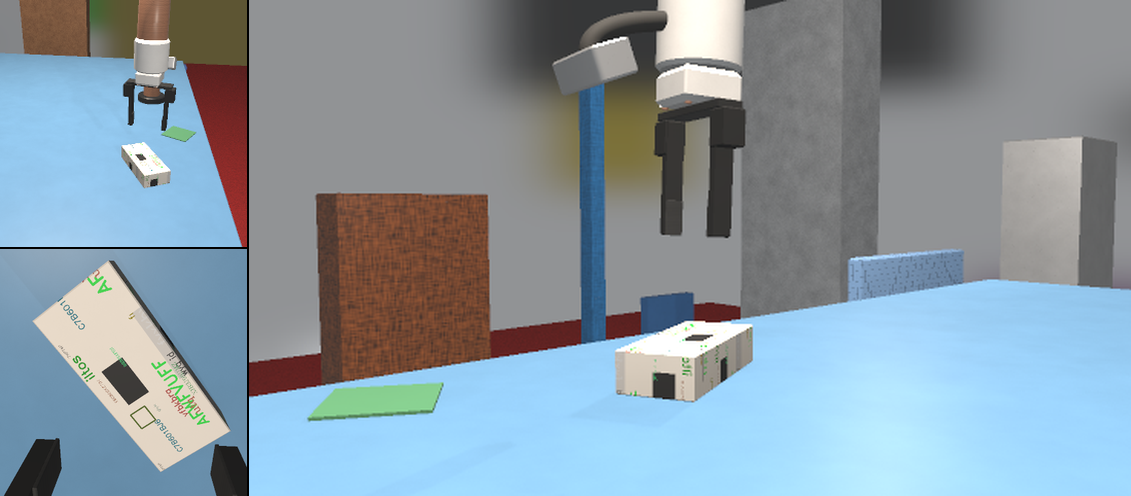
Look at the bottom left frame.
1. Project the fingertip-to-box vector onto the approach axis: how long is it?
[A] 1.2 inches [B] 1.8 inches [C] 2.8 inches
[C]
2. Before approaching the box, how far must I move horizontally and vertically to be lined up?
left: 0.2 inches and up: 0.3 inches
